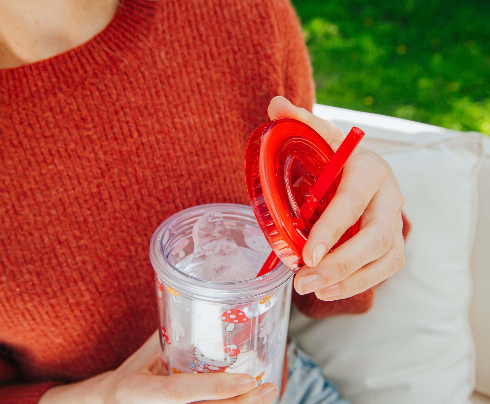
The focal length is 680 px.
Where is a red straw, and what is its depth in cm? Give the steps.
Pixel: (321, 185)
Opposite edges: (258, 276), (360, 129)
Size in the image = √((360 − 258)² + (276 − 129)²) = 179 px
Physical size ≈ 11.5 cm
Distance from the camera = focal length × physical size / size in the image = 680 × 11.5 / 179 = 43.7 cm
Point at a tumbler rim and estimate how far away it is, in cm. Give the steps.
Pixel: (208, 285)
Opposite edges: (151, 237), (279, 286)
Size in the image = √((279 − 151)² + (286 − 237)²) = 137 px
Physical size ≈ 9.4 cm
Distance from the camera = focal length × physical size / size in the image = 680 × 9.4 / 137 = 46.7 cm
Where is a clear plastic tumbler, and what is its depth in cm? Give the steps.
Pixel: (219, 305)
Opposite edges: (182, 211), (257, 384)
Size in the image = √((257 − 182)² + (384 − 211)²) = 189 px
Physical size ≈ 13.4 cm
Distance from the camera = focal length × physical size / size in the image = 680 × 13.4 / 189 = 48.2 cm
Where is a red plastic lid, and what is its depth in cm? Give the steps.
Pixel: (287, 184)
Opposite edges: (281, 118), (295, 271)
Size in the image = √((295 − 281)² + (271 − 118)²) = 154 px
Physical size ≈ 9.8 cm
Distance from the camera = focal length × physical size / size in the image = 680 × 9.8 / 154 = 43.3 cm
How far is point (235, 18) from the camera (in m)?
0.628
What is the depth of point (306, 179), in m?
0.473
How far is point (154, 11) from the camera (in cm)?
60.3
